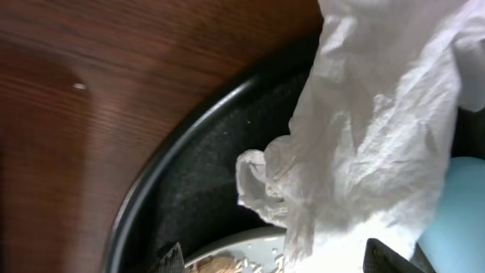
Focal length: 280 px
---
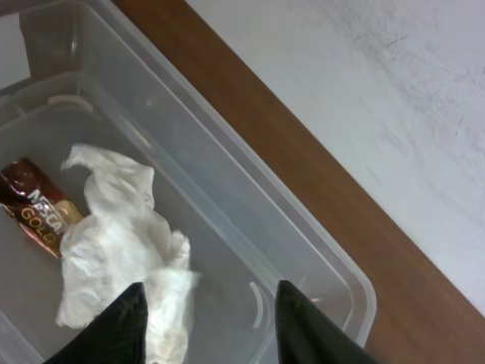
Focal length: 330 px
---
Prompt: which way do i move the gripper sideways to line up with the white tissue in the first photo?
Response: right

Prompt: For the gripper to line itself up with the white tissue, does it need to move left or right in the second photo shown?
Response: left

